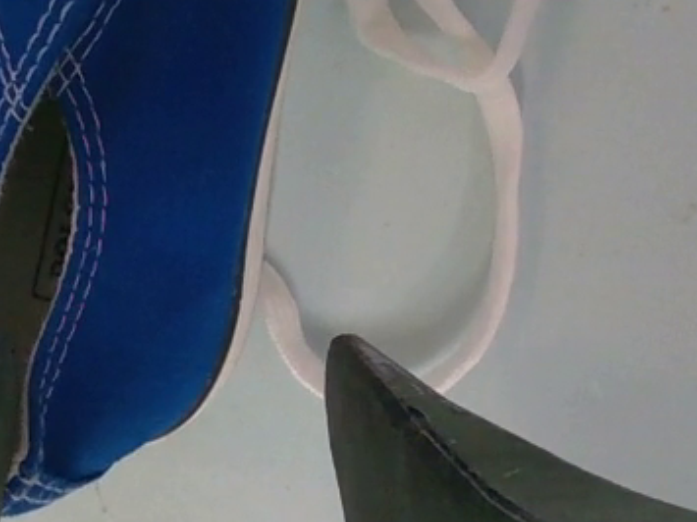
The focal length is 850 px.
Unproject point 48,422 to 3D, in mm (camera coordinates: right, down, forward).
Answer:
(-54, 29, 144)

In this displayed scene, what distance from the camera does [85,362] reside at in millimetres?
150

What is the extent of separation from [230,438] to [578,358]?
0.283 feet

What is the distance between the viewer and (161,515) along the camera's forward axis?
21.7 centimetres

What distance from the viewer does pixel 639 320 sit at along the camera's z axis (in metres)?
0.216

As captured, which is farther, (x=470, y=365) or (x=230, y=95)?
(x=470, y=365)

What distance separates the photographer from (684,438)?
0.221 m

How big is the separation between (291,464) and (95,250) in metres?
0.091

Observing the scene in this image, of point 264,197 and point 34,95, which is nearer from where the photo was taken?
point 34,95

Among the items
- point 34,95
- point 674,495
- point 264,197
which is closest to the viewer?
point 34,95

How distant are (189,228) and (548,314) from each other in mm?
96

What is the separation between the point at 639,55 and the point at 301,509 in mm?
134

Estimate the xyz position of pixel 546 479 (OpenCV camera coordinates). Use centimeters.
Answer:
(1.9, 2.2, 9.0)

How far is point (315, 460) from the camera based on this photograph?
217mm

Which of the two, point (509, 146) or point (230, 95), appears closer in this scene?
point (230, 95)

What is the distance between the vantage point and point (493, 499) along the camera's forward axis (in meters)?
0.082

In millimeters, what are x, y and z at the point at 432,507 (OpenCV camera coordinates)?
(8, 25, 89)

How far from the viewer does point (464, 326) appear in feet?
0.702

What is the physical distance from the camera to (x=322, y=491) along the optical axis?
0.218 metres

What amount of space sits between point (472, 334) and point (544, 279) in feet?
0.069

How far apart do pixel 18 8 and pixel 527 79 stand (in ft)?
0.388

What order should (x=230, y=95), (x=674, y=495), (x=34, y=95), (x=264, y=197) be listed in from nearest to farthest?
(x=34, y=95) → (x=230, y=95) → (x=264, y=197) → (x=674, y=495)

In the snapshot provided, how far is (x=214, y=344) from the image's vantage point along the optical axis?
172 millimetres
